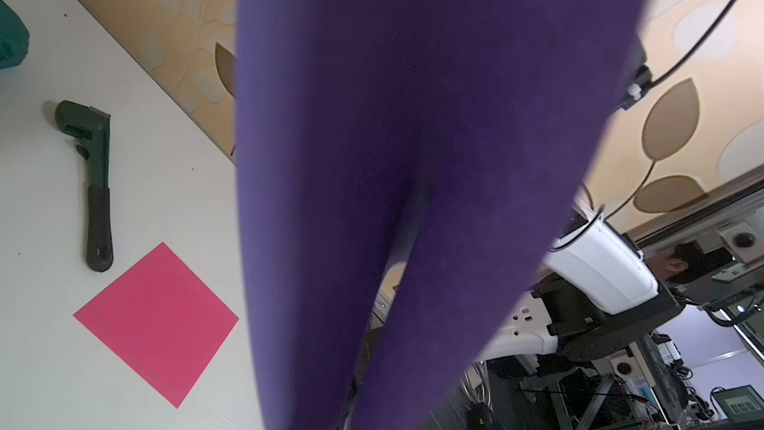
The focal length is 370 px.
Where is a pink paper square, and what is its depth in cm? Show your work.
Position in the image: (157, 324)
Edge pixels: (117, 278), (209, 361)
Size in the image = sqrt((209 - 117)**2 + (361 - 278)**2) = 124 px
True size ~ 14.5 cm
Distance from the camera = focal length * true size / size in the image = 370 * 14.5 / 124 = 43.3 cm
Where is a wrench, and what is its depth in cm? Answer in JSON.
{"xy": [96, 184], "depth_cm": 45.5}
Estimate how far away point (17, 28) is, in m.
0.431
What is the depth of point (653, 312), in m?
0.373
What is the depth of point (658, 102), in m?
0.555
